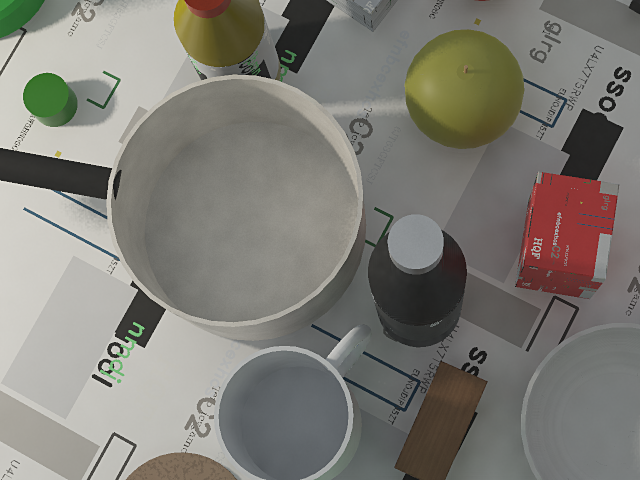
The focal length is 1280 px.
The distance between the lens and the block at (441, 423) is 854 millimetres.
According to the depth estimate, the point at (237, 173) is 937 millimetres from the camera.
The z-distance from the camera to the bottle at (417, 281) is 719 millimetres.
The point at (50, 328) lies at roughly 930 millimetres from the camera.
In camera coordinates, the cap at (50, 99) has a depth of 938 millimetres.
